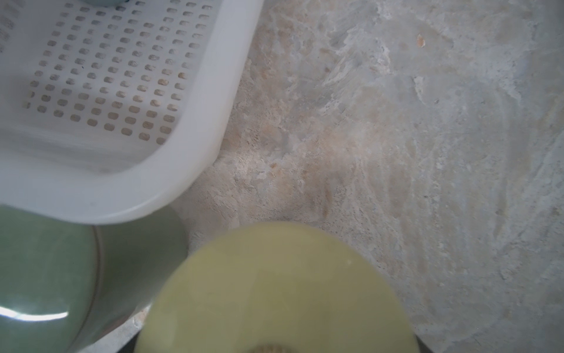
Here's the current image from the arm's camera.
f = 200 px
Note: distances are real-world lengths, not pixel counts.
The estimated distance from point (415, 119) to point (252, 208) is 155 millimetres.
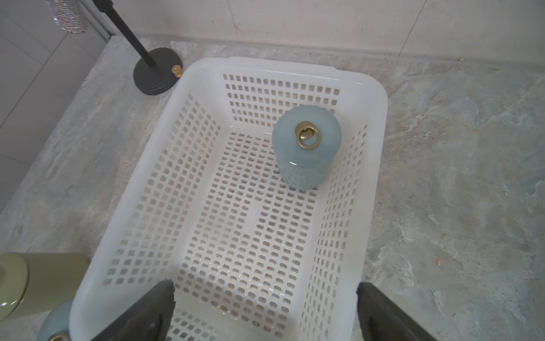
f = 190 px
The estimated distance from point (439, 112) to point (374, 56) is 147 millimetres.
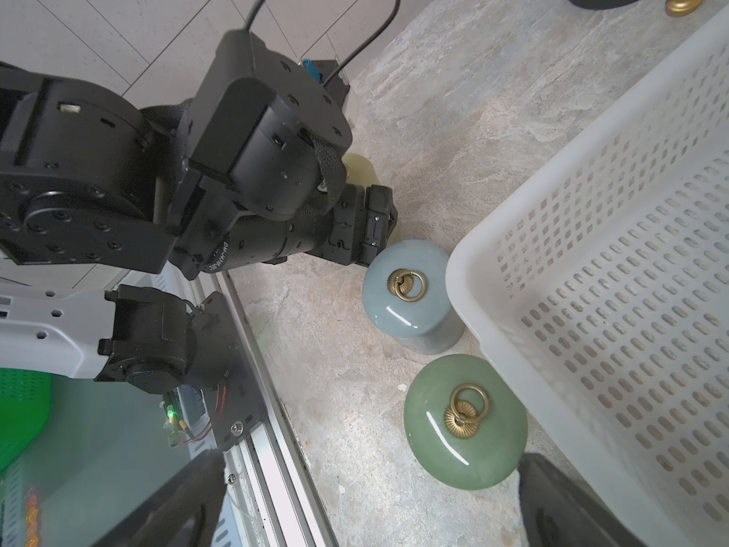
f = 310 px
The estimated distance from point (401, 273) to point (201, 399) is 319 millimetres.
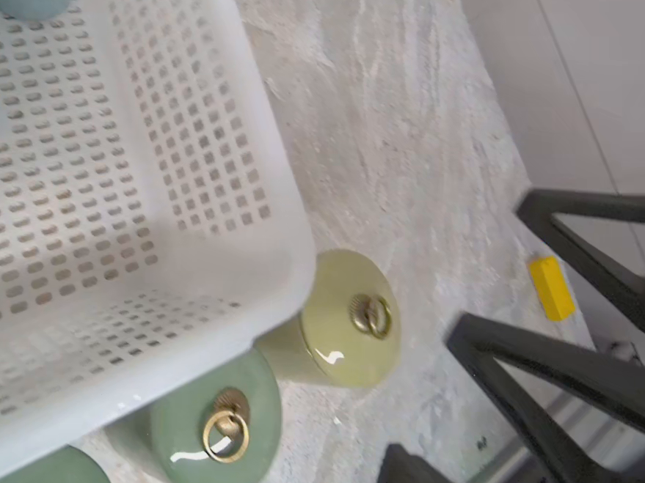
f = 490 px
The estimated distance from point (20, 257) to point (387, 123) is 367 millimetres.
